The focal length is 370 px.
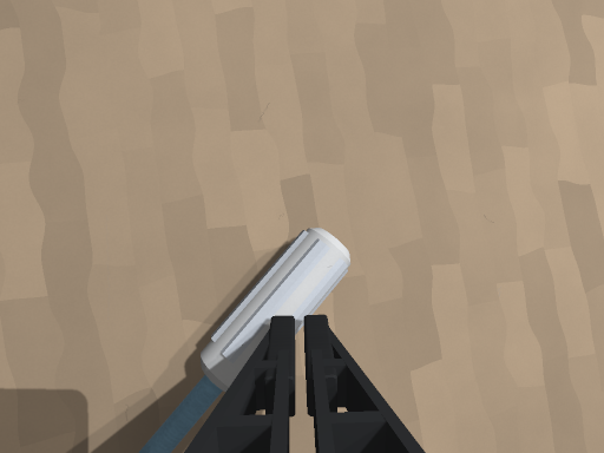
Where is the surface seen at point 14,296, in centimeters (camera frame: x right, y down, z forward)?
(-10.8, 2.6, 13.9)

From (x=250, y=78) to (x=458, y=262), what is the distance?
12.4 cm

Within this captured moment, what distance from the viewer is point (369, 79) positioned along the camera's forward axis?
0.555 ft

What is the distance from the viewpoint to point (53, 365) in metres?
0.140

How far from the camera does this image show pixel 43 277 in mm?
141

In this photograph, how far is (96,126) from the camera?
14.8cm

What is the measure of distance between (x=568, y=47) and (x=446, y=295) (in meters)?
0.142

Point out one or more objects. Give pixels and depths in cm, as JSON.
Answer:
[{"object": "screwdriver", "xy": [251, 321], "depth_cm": 13.1}]

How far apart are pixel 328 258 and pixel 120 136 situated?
9.7cm

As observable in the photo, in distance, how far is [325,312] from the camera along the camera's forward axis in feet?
0.521

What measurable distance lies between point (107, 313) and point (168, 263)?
0.029 meters

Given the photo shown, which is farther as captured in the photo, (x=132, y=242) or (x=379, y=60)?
(x=379, y=60)

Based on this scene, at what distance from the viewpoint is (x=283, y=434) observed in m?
0.077

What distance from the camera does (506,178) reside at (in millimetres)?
178

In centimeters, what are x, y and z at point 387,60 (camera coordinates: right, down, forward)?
(3.9, -7.6, 17.1)

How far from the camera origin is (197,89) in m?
0.156

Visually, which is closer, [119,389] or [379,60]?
[119,389]

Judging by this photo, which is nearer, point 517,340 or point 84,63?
point 84,63
